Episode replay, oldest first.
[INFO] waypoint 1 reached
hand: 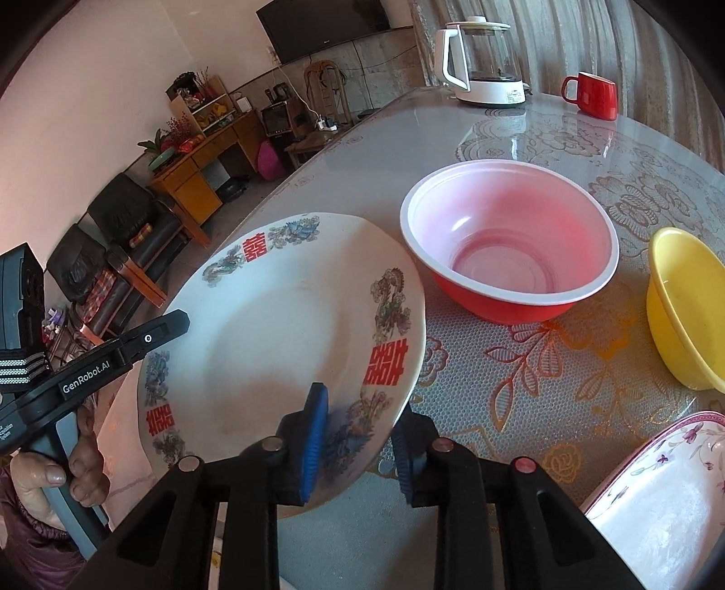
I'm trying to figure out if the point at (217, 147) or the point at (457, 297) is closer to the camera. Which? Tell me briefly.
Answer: The point at (457, 297) is nearer.
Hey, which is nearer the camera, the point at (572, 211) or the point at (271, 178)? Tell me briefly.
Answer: It looks like the point at (572, 211) is nearer.
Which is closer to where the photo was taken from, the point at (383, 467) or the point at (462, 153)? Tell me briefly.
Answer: The point at (383, 467), it seems.
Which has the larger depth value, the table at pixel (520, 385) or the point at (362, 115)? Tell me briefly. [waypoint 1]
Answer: The point at (362, 115) is more distant.
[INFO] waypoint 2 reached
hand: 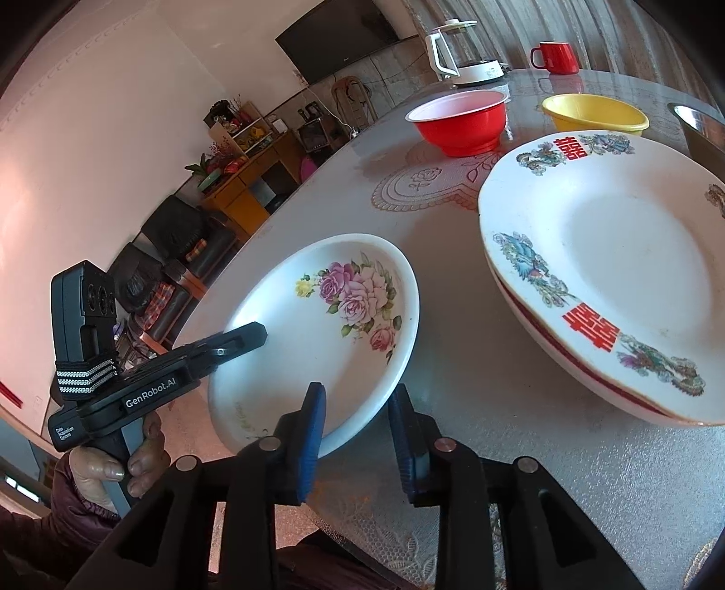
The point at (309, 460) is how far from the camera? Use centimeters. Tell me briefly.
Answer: 8 cm from the camera.
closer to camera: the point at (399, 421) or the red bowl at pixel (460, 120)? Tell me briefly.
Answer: Pretty sure it's the point at (399, 421).
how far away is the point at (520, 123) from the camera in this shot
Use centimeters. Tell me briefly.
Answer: Close to 23 cm.
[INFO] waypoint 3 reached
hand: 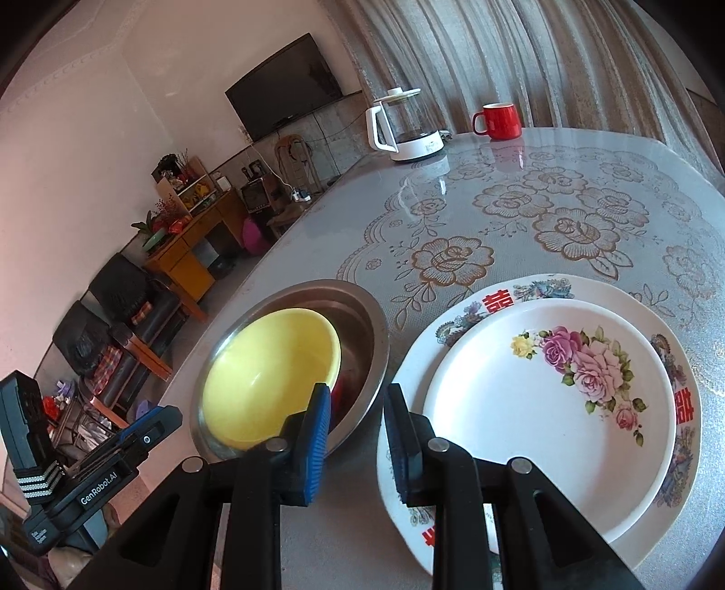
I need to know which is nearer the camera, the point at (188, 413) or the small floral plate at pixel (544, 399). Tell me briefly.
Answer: The small floral plate at pixel (544, 399), I think.
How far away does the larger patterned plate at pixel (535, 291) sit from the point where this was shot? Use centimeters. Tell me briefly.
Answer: About 16 cm.
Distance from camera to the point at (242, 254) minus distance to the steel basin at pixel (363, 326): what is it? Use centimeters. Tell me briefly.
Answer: 262 cm behind.
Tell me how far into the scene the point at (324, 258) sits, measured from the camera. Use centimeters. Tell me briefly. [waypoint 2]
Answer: It's about 19 cm away.
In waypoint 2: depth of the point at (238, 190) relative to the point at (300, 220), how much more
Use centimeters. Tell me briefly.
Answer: by 197 cm
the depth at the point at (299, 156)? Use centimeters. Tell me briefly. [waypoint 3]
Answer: The camera is 199 cm from the point at (299, 156).
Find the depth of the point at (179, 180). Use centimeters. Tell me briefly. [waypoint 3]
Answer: Roughly 231 cm from the viewpoint.
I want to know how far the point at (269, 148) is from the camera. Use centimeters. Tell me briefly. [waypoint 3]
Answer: Its depth is about 204 cm.
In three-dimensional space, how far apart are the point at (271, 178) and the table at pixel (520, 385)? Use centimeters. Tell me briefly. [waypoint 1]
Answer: It's about 271 cm.
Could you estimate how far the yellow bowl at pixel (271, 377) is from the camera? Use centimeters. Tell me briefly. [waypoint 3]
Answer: Maybe 21 cm.
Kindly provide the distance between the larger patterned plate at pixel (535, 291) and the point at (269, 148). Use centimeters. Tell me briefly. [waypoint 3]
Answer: Just about 254 cm.
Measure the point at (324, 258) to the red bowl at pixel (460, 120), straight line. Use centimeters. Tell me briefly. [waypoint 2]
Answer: My estimate is 17 cm.
